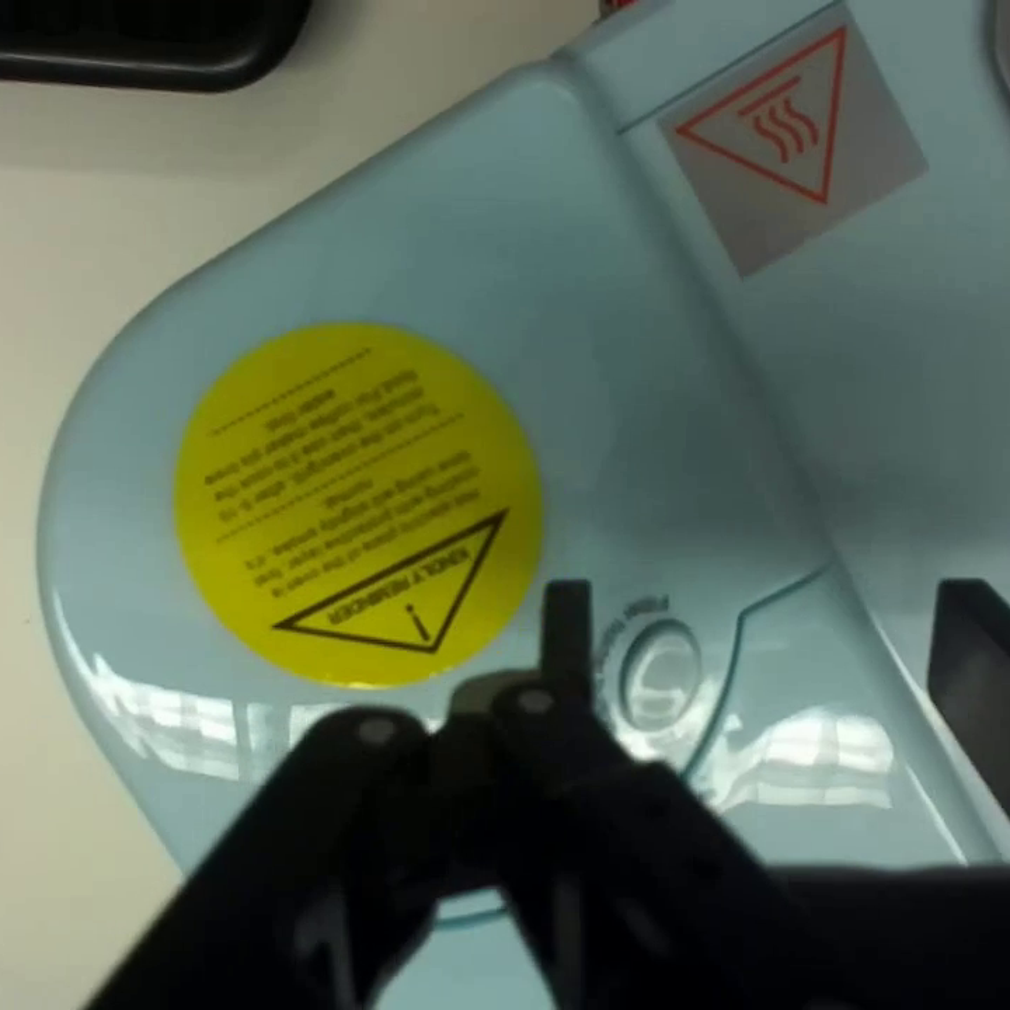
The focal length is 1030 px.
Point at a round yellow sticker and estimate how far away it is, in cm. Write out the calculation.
Pixel: (361, 507)
Edges: (174, 506), (543, 506)
Apparent span = 543 − 174 = 369 px
Physical span ≈ 6.4 cm
Distance = focal length × physical span ÷ apparent span = 1030 × 6.4 ÷ 369 = 17.9 cm
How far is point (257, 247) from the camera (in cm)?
17.0
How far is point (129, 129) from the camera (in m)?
0.360
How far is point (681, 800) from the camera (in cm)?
9.8
